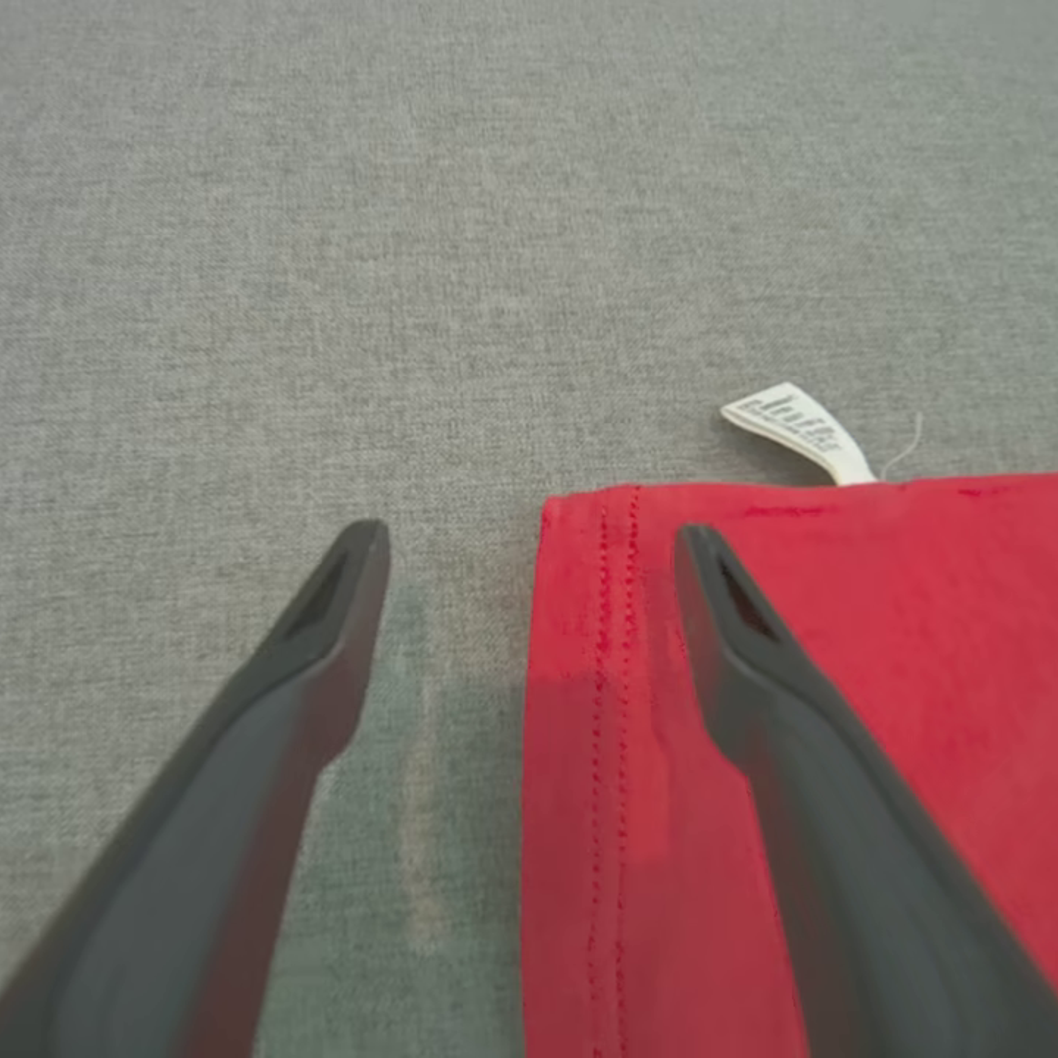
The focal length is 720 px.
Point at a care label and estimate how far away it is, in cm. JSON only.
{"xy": [775, 413], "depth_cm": 15.9}
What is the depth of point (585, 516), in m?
0.15
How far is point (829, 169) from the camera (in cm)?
19.1
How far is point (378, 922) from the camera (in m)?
0.13
